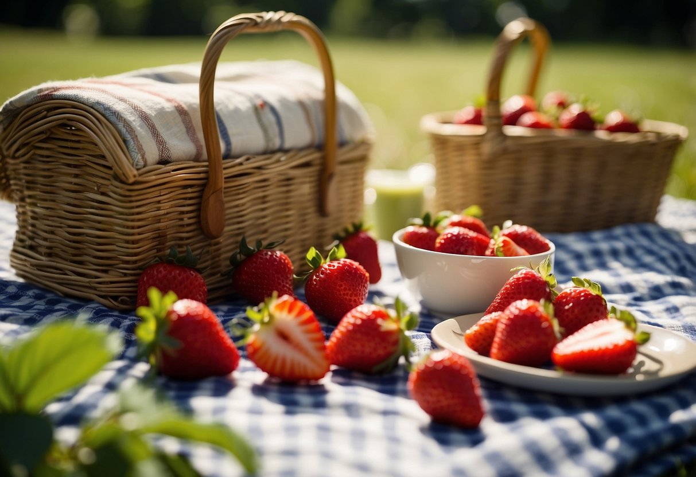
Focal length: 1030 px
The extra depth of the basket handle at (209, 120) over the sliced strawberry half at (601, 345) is 107 mm.
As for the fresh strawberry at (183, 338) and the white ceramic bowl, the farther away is the white ceramic bowl.
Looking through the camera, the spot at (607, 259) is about 852 mm away.
